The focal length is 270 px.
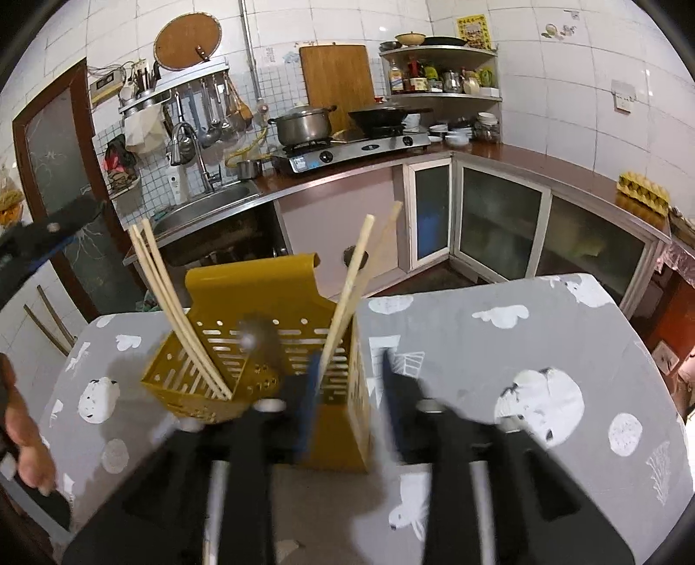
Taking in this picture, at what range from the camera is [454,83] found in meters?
1.16

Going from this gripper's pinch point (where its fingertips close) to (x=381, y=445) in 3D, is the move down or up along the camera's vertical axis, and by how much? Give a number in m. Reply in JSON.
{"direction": "down", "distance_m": 0.108}

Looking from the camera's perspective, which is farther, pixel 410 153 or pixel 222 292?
pixel 410 153

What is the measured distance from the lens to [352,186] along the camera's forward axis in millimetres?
1075

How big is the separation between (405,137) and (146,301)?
1.56 meters

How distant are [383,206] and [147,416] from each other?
3.902 feet

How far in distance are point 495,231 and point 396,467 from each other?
50.80 inches

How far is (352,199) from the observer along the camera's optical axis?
3.632 feet

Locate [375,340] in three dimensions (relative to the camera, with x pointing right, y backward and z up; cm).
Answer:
(3.1, -30.6, -6.4)

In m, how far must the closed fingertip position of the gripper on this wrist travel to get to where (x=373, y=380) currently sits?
0.15

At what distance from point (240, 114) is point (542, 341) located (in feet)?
4.78

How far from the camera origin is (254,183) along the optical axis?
107.3 cm

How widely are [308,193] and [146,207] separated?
3.122 ft

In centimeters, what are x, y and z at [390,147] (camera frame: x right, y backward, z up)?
(18.6, -107.6, 61.5)

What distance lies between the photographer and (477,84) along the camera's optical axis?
1138mm

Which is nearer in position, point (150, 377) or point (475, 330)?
point (150, 377)

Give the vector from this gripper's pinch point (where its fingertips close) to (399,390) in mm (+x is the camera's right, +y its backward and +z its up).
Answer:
(17, 42, 0)

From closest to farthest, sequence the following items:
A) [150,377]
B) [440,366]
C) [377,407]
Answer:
[150,377]
[377,407]
[440,366]

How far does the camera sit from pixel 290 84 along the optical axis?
113.4 cm

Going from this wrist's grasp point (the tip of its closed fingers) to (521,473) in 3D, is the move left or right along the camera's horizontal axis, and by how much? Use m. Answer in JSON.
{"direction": "right", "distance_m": 0.043}

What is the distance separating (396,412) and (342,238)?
1138 mm

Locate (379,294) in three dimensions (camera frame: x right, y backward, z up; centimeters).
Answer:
(16.5, -143.0, -4.9)

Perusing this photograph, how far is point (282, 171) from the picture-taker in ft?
3.66

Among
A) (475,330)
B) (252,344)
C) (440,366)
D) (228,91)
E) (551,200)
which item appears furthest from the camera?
(228,91)

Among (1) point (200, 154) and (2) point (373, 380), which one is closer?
(2) point (373, 380)

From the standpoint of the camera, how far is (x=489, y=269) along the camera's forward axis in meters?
1.31

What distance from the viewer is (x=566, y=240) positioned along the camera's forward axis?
835mm
